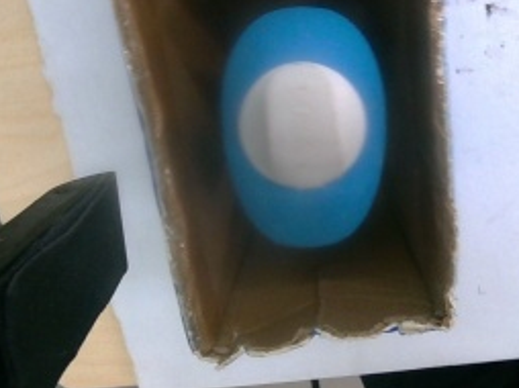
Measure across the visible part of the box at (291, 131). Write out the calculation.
Real size ≈ 9.8 cm
Edge pixels: (147, 139), (445, 123)
Size in the image = √((445 − 147)² + (139 − 123)²) = 298 px
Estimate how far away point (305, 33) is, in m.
0.13
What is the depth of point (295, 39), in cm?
12.4
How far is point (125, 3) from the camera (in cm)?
13.9
